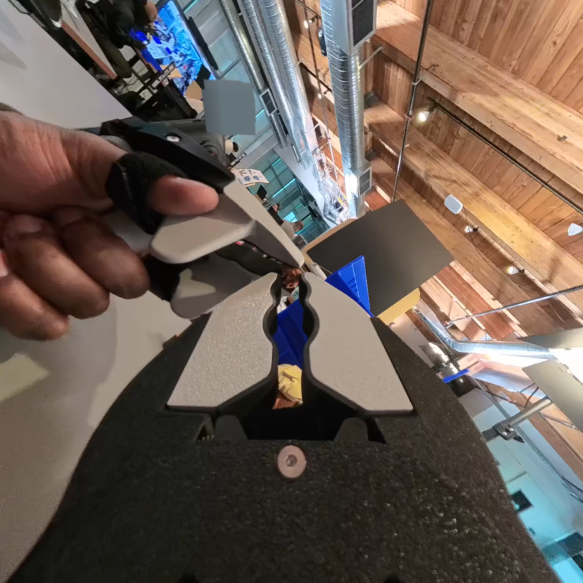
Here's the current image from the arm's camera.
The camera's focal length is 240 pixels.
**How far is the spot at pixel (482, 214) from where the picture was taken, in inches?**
Approx. 124.7 in.

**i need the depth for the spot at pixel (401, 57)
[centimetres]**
Approx. 261.1 cm.

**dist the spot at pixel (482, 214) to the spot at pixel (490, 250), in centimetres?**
Approx. 113.2 cm.

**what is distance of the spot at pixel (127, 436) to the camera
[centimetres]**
Approx. 5.7 cm.

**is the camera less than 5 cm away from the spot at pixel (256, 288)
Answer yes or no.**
No.

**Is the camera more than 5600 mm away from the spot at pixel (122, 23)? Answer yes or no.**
No.

